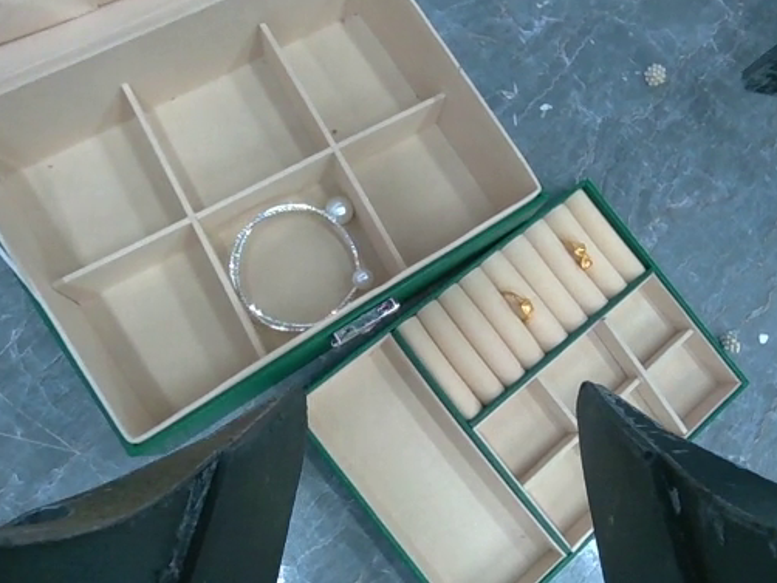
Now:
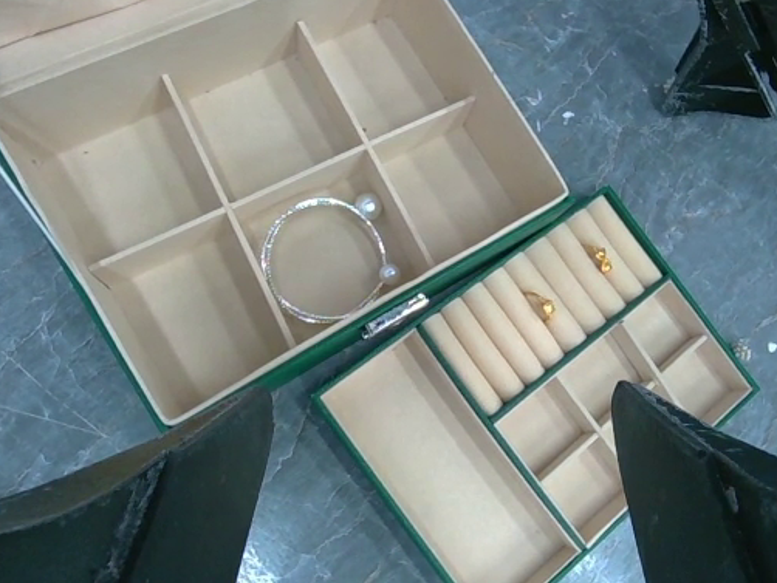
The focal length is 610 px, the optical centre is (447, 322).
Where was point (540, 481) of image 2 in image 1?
[523, 485]
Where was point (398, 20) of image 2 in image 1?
[366, 18]
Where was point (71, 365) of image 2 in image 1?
[43, 383]
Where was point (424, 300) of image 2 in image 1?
[395, 305]
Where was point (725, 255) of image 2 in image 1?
[712, 246]
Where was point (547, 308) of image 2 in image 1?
[525, 308]
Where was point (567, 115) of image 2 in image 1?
[544, 107]
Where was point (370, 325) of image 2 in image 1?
[340, 332]
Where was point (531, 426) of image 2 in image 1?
[513, 428]
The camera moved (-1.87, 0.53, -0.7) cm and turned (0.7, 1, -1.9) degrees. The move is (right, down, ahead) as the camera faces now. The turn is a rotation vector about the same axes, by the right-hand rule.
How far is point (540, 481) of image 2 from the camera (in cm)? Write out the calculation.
Match in image 1: (523, 485)
Lens distortion: small
Without the rotation = (523, 485) rotated by (-0.7, -1, 1.9) degrees = (507, 495)
Disparity in x = 507 - 540 = -33 px
Pixels from centre = 507 - 447 = 60 px
Depth = (focal length * move right - pixels from centre * move ahead) / disparity = (610 * (-1.87) - 60 * (-0.7)) / (-33) = (-1140.7 - (-42)) / (-33) = -1098.7 / (-33) = 33.3 cm
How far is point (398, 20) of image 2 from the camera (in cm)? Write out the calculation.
Match in image 1: (366, 18)
Lens distortion: small
Without the rotation = (366, 18) rotated by (-0.7, -1, 1.9) degrees = (366, 24)
Disparity in x = 366 - 398 = -32 px
Pixels from centre = 366 - 447 = -81 px
Depth = (focal length * move right - pixels from centre * move ahead) / disparity = (610 * (-1.87) - (-81) * (-0.7)) / (-32) = (-1140.7 - 56.7) / (-32) = -1197.4 / (-32) = 37.4 cm
